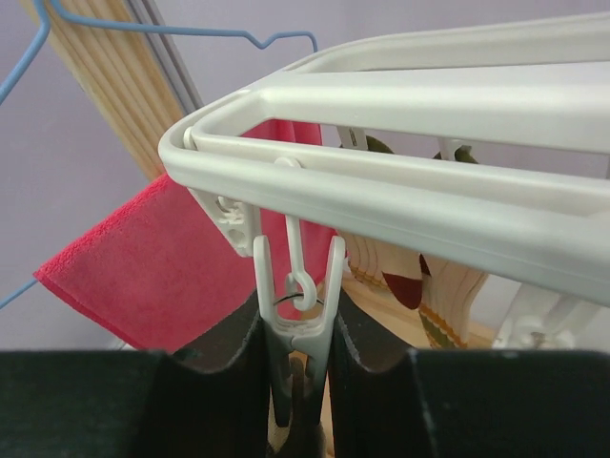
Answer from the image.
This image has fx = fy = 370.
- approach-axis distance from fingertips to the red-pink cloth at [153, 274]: 8 cm
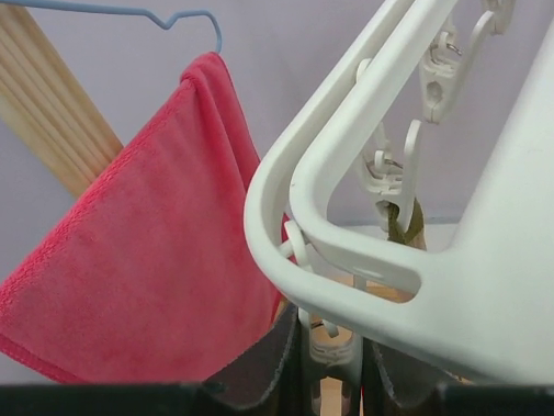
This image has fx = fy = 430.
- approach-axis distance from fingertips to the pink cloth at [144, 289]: 9 cm
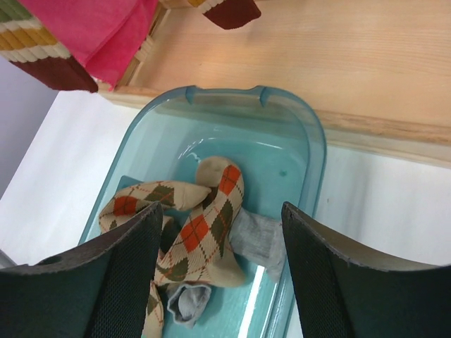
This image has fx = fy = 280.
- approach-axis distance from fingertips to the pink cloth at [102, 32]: 37 cm
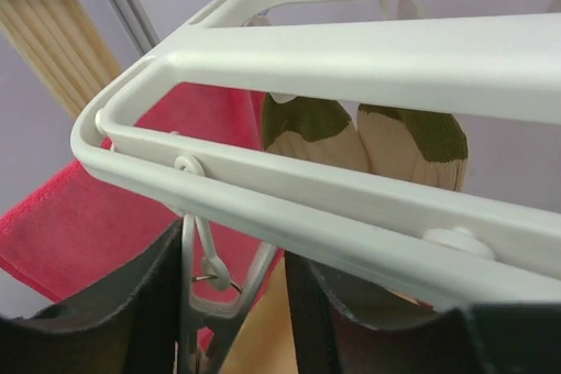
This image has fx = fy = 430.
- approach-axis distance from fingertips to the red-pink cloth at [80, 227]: 9 cm
